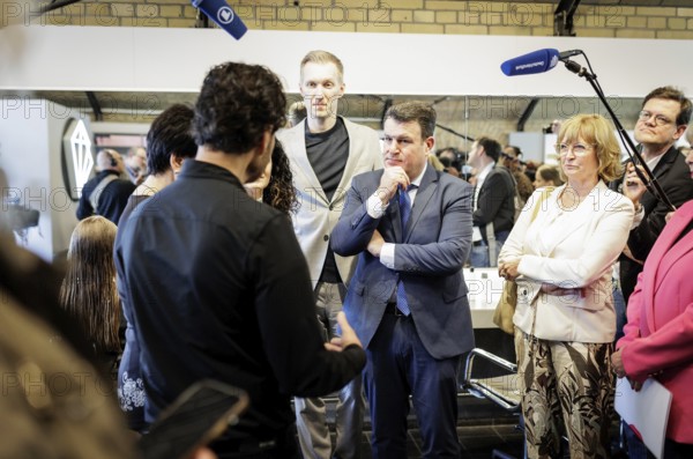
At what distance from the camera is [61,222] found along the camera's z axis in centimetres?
413

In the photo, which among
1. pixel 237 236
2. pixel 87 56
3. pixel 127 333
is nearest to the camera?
pixel 237 236

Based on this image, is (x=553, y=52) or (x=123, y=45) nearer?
(x=553, y=52)

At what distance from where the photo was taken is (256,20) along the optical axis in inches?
190

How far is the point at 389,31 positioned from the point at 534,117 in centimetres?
123

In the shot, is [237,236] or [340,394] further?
[340,394]

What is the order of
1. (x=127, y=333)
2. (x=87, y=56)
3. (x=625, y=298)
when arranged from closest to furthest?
(x=127, y=333) < (x=625, y=298) < (x=87, y=56)

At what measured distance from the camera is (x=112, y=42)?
431cm

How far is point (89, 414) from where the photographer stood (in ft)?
1.50

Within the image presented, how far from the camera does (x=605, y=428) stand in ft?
8.31

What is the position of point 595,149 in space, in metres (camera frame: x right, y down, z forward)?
(0.97, -0.31, 2.57)

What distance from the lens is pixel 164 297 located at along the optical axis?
4.59 ft

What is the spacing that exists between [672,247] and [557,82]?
257 cm

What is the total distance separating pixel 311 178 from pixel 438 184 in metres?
0.57

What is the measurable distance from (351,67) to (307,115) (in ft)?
5.13

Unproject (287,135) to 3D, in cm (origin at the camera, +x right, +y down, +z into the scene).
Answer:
(-27, -42, 300)

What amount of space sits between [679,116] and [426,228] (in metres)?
1.46

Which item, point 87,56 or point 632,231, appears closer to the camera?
point 632,231

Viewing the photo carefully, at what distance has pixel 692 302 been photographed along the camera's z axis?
83.6 inches

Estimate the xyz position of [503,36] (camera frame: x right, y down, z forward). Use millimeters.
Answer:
(1072, -1321, 4535)

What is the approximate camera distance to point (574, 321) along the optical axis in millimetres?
2496

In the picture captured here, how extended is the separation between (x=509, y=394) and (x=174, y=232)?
89.6 inches

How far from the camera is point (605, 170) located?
259 cm
